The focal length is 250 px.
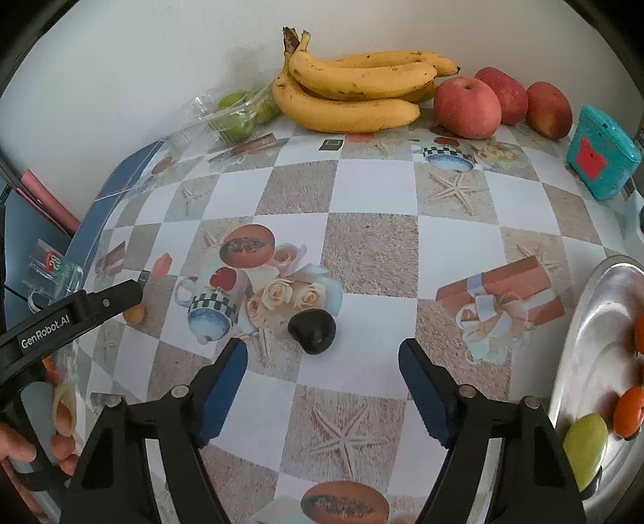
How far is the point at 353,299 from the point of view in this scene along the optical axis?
155mm

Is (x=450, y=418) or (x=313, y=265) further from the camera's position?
(x=313, y=265)

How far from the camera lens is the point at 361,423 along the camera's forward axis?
0.123 metres

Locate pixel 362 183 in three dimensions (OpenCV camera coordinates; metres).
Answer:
(0.034, -0.076, 0.190)

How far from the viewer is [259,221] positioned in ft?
0.662

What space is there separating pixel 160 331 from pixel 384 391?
0.189 metres

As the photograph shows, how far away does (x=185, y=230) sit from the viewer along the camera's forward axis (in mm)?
225

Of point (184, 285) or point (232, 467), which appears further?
point (184, 285)

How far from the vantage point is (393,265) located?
15.7 centimetres

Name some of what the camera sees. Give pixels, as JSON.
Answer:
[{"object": "teal box", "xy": [604, 153]}, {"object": "metal plate", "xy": [588, 323]}, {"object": "green fruit", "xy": [586, 448]}]

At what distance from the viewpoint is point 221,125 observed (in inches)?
9.57

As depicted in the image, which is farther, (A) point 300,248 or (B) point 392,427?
(A) point 300,248

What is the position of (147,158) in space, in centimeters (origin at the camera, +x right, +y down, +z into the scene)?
(-36.1, -24.7, 37.7)

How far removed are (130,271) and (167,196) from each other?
10.7cm

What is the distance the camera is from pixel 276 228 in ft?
0.634

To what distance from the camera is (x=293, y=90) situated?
0.219m

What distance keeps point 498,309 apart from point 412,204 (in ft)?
0.318

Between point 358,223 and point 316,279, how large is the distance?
0.051 metres
